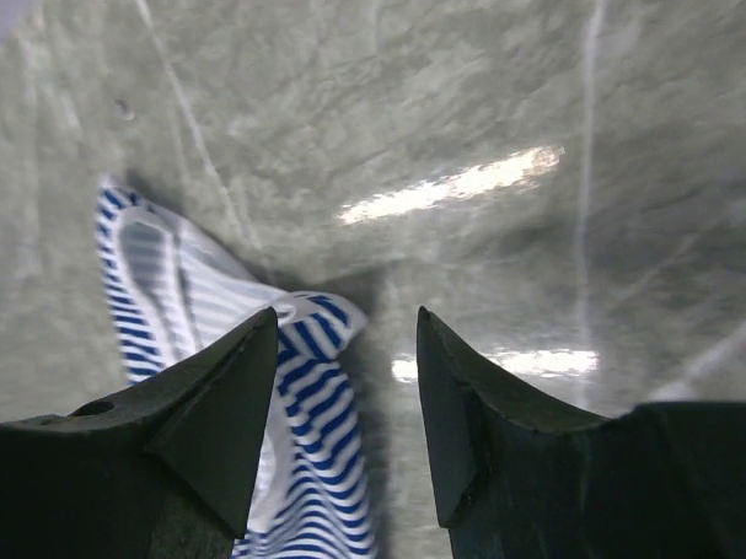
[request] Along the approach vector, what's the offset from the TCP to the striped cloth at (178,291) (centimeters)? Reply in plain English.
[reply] Along the gripper's pointing direction, the striped cloth at (178,291) lies ahead of the fingertips by 8.4 cm.
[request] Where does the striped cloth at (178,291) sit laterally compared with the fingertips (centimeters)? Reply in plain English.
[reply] Measured left/right from the fingertips, the striped cloth at (178,291) sits 10.2 cm to the left.
